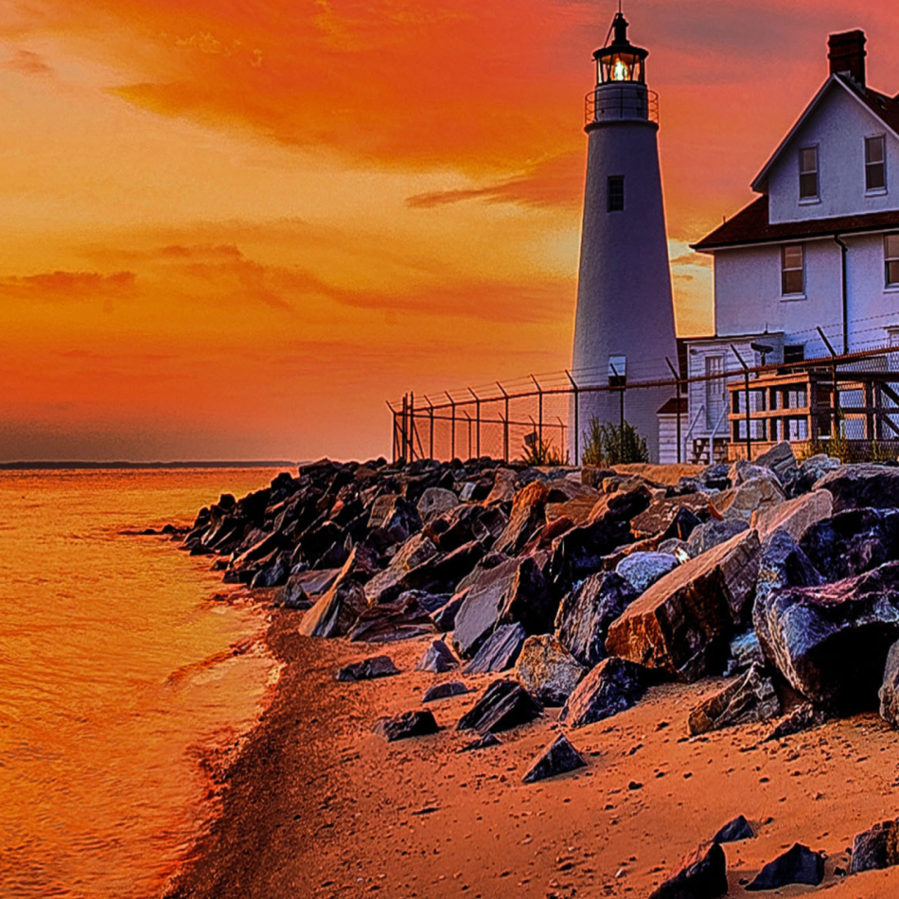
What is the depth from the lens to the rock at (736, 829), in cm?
465.2
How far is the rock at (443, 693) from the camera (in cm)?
834.4
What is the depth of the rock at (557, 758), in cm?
610.9
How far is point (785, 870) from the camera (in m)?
4.07
